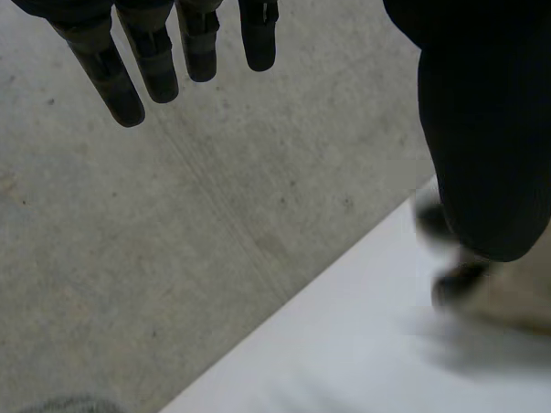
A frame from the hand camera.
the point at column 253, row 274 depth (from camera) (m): 0.628
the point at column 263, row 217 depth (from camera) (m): 0.647
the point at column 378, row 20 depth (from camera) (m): 0.801
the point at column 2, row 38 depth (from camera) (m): 0.530
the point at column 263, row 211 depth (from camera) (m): 0.648
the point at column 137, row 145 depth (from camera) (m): 0.583
